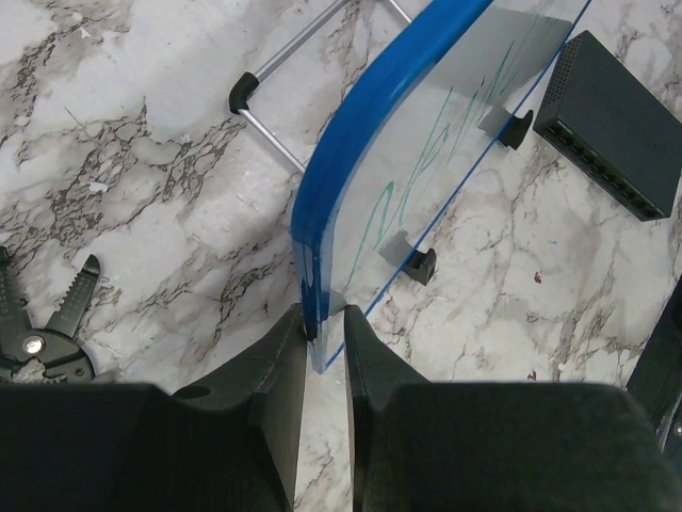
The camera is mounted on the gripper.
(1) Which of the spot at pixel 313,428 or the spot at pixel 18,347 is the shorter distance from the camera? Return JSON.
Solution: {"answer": "spot at pixel 18,347"}
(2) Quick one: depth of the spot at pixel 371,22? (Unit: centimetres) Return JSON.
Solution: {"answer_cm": 29.7}
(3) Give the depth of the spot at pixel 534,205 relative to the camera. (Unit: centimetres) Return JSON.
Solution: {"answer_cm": 34.8}
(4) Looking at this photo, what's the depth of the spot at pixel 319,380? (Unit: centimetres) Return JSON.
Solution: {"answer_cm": 25.9}
